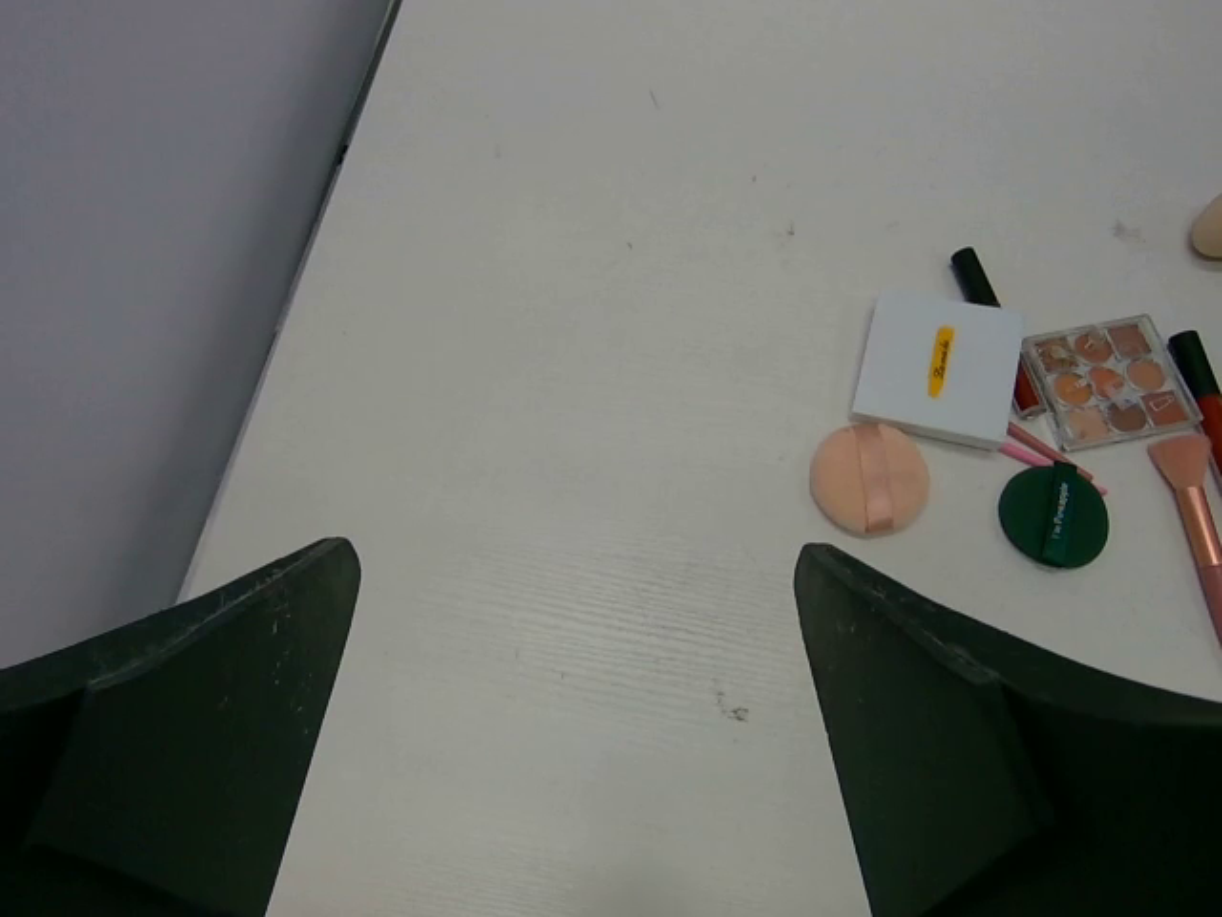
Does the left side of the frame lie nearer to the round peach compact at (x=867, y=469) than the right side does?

no

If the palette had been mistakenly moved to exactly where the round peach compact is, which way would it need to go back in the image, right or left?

right

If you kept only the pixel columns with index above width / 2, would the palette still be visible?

yes

